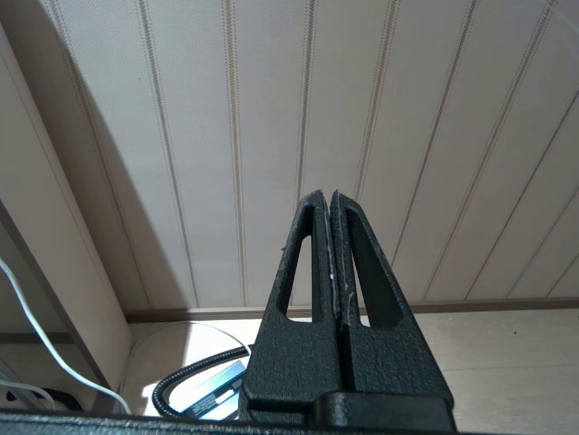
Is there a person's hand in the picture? No, there isn't.
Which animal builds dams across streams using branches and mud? Beavers build dams out of branches and mud.
Guess how far the panelled wall at (387, 121) is from the lens. (in centimeters) 75.9 centimetres
What's the distance from my viewpoint to pixel (47, 250) in centimeters? 68.6 centimetres
What's the front-to-back distance from pixel (506, 139) to pixel (535, 383), relative to the camera in centimeters? 25.4 centimetres
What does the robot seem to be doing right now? It isn't clear that any task is going on, as the gripper is closed and doesn't appear to be holding anything.
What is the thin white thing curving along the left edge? A white cable
